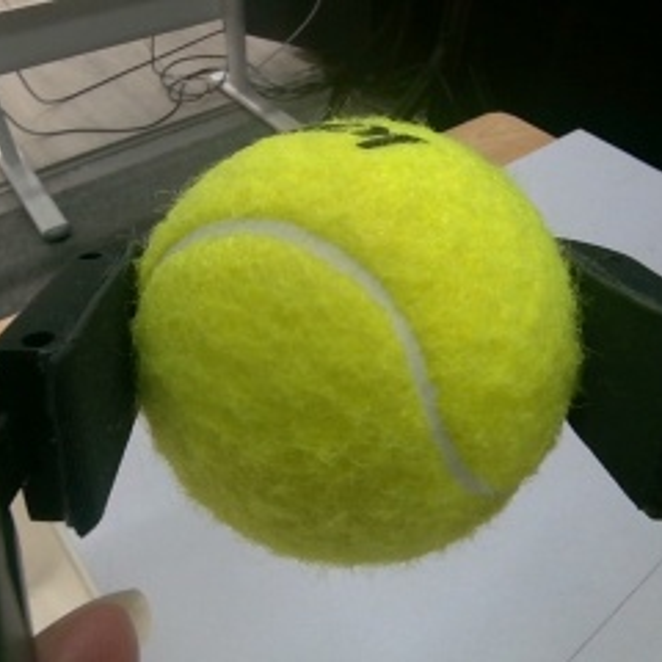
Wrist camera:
In this image, is the held ball narrower than 20 centimetres? Reply YES or NO.
YES
Estimate the distance from the camera to the held ball.
The depth is 7.7 centimetres.
